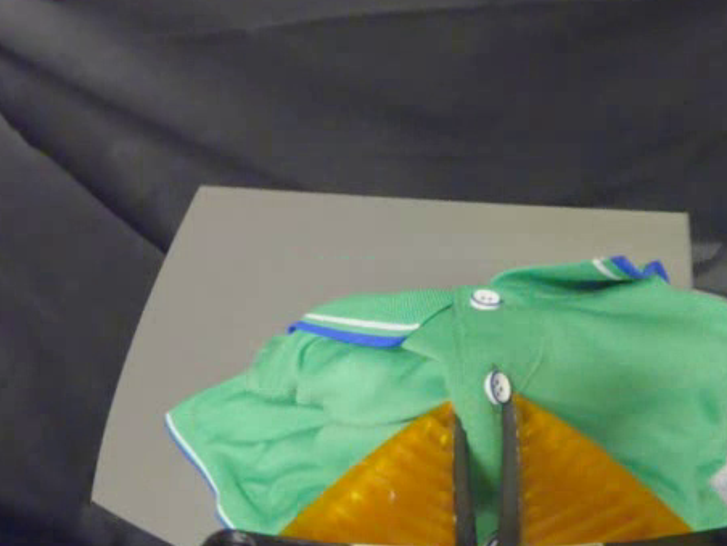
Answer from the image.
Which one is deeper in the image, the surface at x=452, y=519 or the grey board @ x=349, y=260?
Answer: grey board @ x=349, y=260
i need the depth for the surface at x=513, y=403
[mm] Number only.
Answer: 128
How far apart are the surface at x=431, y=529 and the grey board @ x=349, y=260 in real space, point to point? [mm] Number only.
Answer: 259
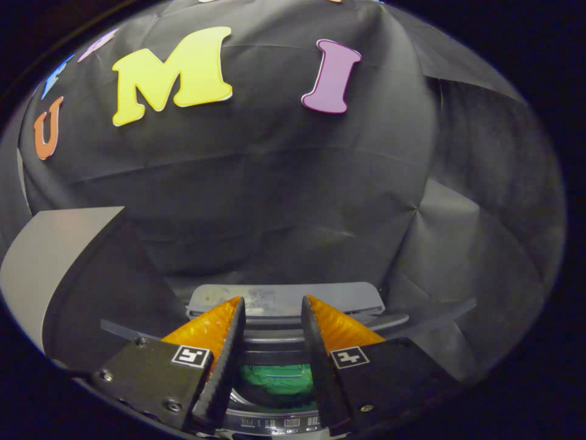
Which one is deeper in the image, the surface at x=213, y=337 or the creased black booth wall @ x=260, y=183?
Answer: creased black booth wall @ x=260, y=183
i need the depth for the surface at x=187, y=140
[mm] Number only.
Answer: 436
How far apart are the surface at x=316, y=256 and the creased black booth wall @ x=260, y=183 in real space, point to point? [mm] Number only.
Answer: 436
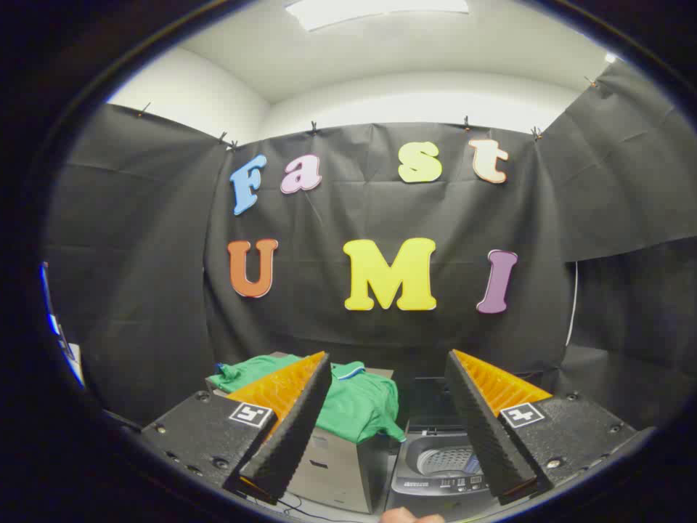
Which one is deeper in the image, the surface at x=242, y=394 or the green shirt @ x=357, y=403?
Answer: green shirt @ x=357, y=403
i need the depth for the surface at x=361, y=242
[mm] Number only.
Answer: 908
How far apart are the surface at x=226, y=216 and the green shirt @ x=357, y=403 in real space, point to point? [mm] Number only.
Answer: 1179
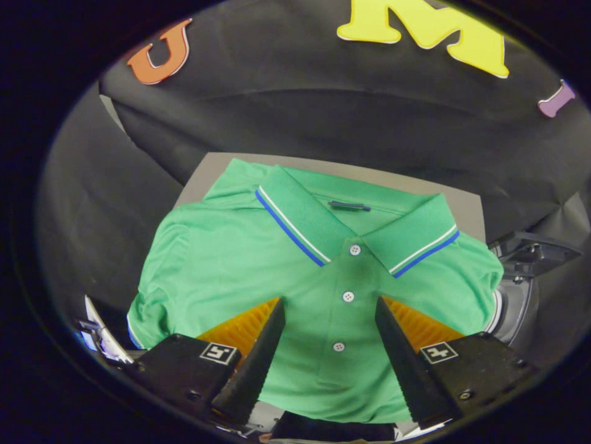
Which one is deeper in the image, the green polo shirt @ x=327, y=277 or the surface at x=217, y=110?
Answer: surface at x=217, y=110
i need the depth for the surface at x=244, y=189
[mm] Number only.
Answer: 203
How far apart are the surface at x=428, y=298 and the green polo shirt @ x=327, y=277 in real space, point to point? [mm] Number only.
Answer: 86
